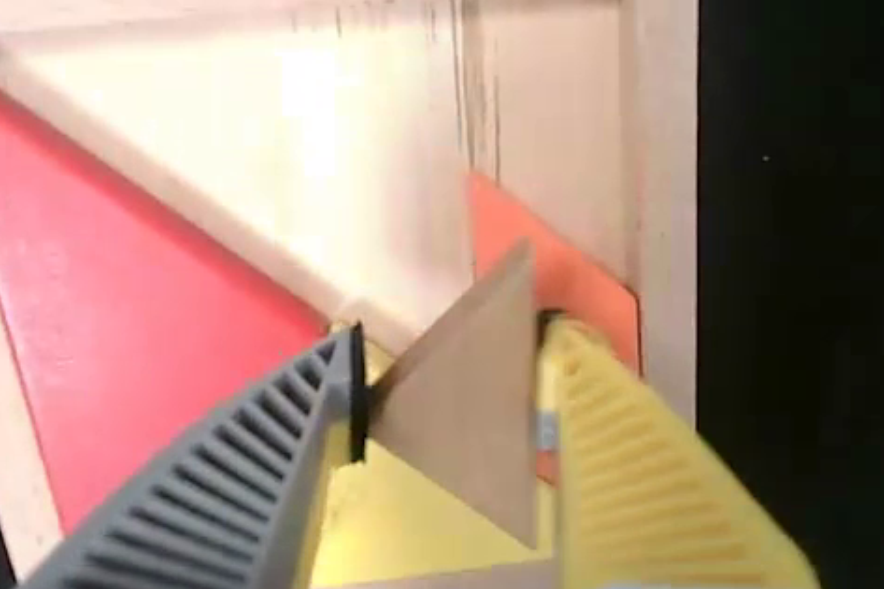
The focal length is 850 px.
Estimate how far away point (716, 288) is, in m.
0.151
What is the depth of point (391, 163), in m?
0.138
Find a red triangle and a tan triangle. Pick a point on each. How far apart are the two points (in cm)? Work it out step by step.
Red triangle: pixel (139, 324), depth ≈ 13.4 cm
Tan triangle: pixel (455, 399), depth ≈ 12.3 cm
Offset across the image ≈ 5.0 cm
Depth offset = 13.4 - 12.3 = 1.1 cm
Straight-line distance = √(offset across the image² + depth offset²) = √(5.0² + 1.1²) = 5.1 cm
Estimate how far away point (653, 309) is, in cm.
14.6
